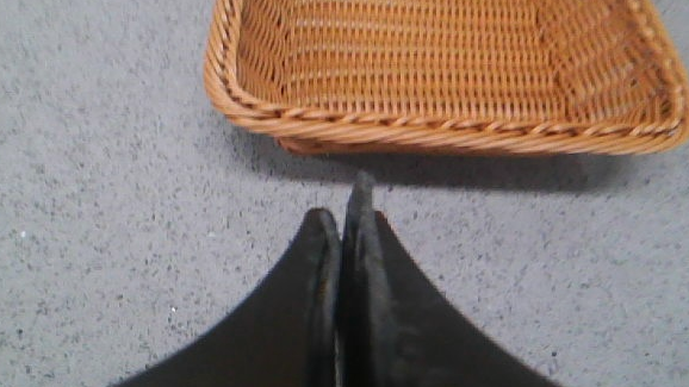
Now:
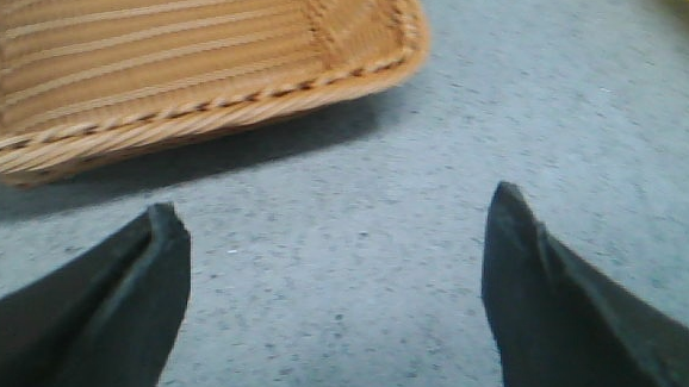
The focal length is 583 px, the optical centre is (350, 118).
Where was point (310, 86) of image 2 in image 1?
[578, 133]
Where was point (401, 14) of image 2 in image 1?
[670, 86]
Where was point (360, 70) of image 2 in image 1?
[628, 131]
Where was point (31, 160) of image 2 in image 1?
[341, 132]
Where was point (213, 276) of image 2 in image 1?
[441, 277]
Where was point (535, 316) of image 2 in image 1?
on the gripper
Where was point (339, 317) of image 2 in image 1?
[554, 354]
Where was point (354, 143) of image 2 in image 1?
[582, 195]
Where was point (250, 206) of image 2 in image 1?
[479, 225]
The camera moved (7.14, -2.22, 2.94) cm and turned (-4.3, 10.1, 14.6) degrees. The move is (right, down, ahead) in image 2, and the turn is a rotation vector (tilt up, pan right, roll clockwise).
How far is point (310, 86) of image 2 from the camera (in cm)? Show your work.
In image 1: (578, 133)
Lens distortion: small
Without the rotation = (578, 133) rotated by (4.3, -10.1, -14.6) degrees = (459, 47)
Parallax in x = 459 - 310 = 149 px
Pixels from centre = 459 - 350 = 109 px
Depth = (focal length · move right - pixels from centre · move ahead) / parallax = (583 · 7.14 - 109 · 2.94) / 149 = (4162.62 - 320.46) / 149 = 3842.16 / 149 = 25.8 cm
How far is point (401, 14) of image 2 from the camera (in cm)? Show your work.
In image 1: (670, 86)
Lens distortion: small
Without the rotation = (670, 86) rotated by (4.3, -10.1, -14.6) degrees = (529, -16)
Parallax in x = 529 - 401 = 128 px
Pixels from centre = 529 - 350 = 179 px
Depth = (focal length · move right - pixels from centre · move ahead) / parallax = (583 · 7.14 - 179 · 2.94) / 128 = (4162.62 - 526.26) / 128 = 3636.36 / 128 = 28.4 cm
